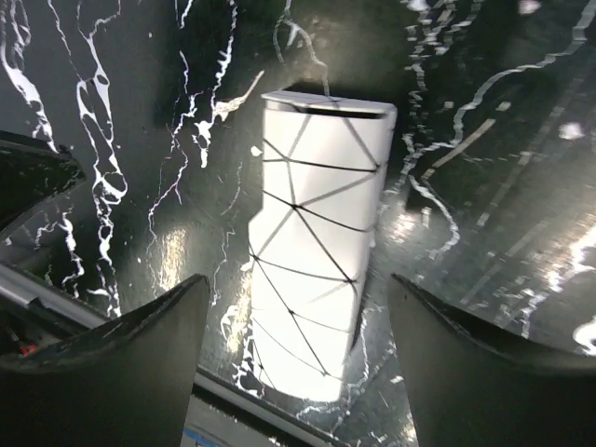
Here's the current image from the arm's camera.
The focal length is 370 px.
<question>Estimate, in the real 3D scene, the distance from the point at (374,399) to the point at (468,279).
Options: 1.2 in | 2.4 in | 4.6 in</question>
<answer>4.6 in</answer>
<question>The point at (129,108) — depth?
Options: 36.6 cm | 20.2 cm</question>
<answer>20.2 cm</answer>
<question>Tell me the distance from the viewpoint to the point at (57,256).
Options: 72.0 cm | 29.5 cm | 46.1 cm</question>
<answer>29.5 cm</answer>
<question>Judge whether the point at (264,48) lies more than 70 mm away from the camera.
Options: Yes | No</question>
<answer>Yes</answer>
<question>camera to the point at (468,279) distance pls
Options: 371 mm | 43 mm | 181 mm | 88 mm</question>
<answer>181 mm</answer>
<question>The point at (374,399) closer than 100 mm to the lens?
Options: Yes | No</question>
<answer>No</answer>
